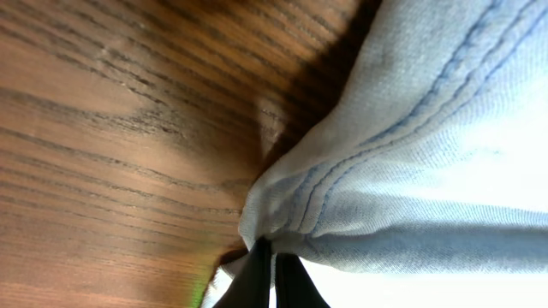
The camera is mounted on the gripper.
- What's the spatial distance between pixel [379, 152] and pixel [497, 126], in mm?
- 27 mm.
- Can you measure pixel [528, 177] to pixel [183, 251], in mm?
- 114 mm.
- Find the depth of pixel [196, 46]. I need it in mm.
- 50 mm.
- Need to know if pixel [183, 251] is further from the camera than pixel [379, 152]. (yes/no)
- Yes.
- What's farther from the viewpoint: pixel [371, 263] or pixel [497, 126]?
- Pixel [371, 263].
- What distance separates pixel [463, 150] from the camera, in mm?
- 69 mm.
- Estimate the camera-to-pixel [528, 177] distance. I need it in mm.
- 79 mm.
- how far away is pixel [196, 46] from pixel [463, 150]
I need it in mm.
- 67 mm.
